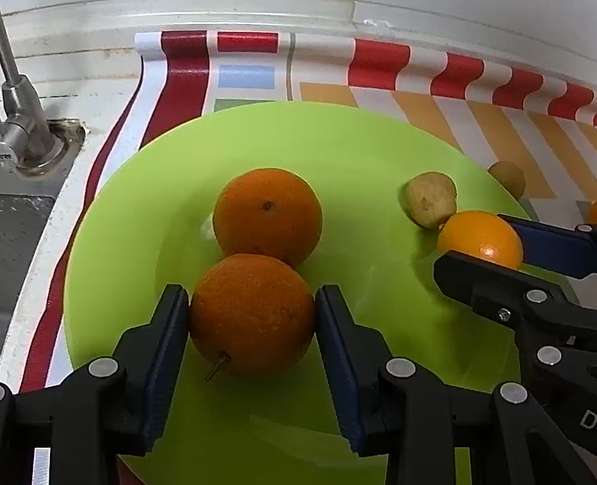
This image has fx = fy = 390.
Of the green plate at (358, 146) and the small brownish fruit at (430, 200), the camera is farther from the green plate.
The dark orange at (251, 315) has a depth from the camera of 10.8 cm.
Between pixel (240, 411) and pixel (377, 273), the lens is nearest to pixel (240, 411).
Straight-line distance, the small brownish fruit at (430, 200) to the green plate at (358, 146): 5.9 cm.
